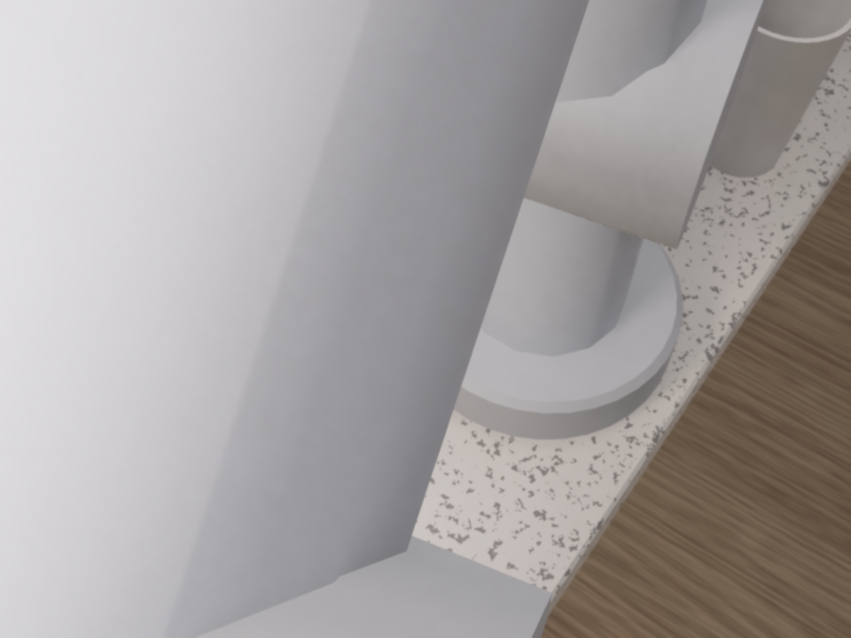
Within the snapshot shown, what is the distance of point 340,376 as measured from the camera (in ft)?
0.38

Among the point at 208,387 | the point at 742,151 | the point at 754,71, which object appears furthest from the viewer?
the point at 742,151

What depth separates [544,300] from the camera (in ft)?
1.69

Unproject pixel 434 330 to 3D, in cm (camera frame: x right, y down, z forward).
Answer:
(0.1, 0.1, 12.5)

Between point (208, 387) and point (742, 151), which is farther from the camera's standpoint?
point (742, 151)

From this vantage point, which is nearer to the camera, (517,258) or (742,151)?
(517,258)

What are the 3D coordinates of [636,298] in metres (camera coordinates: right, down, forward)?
(0.108, -0.011, 0.574)

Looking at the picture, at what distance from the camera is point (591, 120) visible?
0.41 meters

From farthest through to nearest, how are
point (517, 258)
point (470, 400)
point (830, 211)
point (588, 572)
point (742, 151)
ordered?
point (830, 211), point (588, 572), point (742, 151), point (470, 400), point (517, 258)

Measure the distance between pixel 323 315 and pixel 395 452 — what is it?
0.02 m

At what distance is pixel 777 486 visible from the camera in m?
1.54

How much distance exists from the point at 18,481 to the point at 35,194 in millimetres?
27

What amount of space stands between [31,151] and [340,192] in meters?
0.03

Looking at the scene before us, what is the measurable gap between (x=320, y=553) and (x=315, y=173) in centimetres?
4.1

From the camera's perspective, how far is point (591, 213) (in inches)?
17.30

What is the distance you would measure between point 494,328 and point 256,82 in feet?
1.48

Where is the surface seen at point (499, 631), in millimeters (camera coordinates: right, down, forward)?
(8, 34, 122)

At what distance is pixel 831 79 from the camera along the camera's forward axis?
0.71 metres

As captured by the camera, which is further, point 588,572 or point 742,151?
point 588,572

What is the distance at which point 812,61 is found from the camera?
58.1cm

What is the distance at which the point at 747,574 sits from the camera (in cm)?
146.7

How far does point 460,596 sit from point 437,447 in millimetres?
18

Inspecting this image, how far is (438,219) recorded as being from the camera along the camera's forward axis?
0.12 metres
